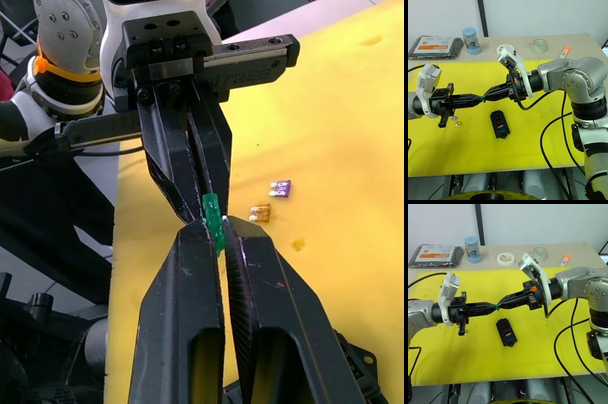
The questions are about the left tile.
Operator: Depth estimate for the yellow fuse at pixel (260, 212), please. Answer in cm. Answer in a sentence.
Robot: The distance between the lens and the yellow fuse at pixel (260, 212) is 30.0 cm.
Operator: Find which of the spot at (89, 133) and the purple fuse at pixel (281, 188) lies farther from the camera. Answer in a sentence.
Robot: Depth comparison of the spot at (89, 133) and the purple fuse at pixel (281, 188): the farther is the purple fuse at pixel (281, 188).
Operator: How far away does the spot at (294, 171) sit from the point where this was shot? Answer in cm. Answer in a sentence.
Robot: The spot at (294, 171) lies at roughly 31.7 cm from the camera.
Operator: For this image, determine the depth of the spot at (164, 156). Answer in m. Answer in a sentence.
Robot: In camera coordinates, the spot at (164, 156) has a depth of 0.122 m.
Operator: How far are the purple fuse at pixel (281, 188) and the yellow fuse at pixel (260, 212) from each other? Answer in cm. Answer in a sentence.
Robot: The direct distance between the purple fuse at pixel (281, 188) and the yellow fuse at pixel (260, 212) works out to 3.1 cm.
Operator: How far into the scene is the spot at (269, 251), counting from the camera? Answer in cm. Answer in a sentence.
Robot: The spot at (269, 251) lies at roughly 7.5 cm from the camera.
